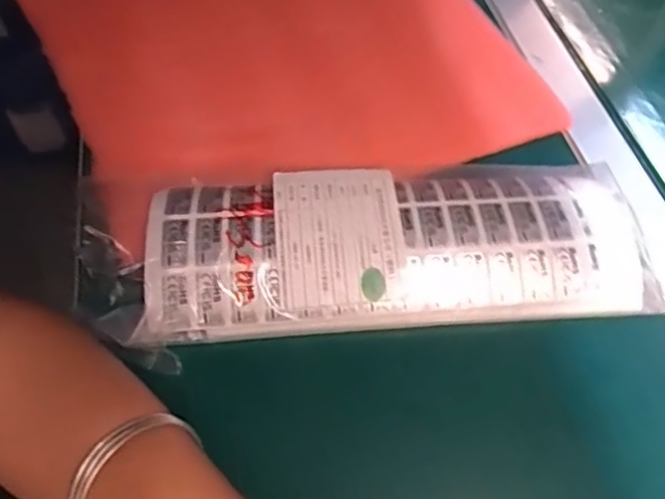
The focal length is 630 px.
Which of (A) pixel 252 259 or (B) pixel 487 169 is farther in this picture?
(B) pixel 487 169

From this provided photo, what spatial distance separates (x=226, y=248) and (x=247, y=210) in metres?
0.028

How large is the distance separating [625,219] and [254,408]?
308 mm

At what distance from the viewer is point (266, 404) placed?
505 mm

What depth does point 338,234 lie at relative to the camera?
0.376 m

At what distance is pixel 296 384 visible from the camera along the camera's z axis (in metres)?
0.497

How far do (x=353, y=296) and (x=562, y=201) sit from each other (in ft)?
0.482

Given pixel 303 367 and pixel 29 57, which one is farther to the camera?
pixel 29 57

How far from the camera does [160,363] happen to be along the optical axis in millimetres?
369

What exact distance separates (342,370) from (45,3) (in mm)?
674

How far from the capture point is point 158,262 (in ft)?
1.206

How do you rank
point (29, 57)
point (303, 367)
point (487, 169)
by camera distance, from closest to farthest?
point (487, 169) < point (303, 367) < point (29, 57)

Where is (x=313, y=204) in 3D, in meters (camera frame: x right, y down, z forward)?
(-0.012, -0.028, 0.388)

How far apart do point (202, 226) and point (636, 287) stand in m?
0.262

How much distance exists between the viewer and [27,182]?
136.0cm

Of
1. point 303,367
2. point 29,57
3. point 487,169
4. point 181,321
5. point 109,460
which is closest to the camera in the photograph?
point 109,460

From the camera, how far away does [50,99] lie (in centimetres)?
115.6

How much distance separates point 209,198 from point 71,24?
64.2 centimetres

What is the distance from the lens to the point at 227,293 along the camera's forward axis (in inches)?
14.30

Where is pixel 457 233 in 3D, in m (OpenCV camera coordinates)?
(0.075, -0.010, 0.377)

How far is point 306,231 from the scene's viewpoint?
37.7 cm

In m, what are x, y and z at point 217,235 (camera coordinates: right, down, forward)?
(-0.067, -0.008, 0.373)

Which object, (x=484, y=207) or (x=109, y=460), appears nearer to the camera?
(x=109, y=460)
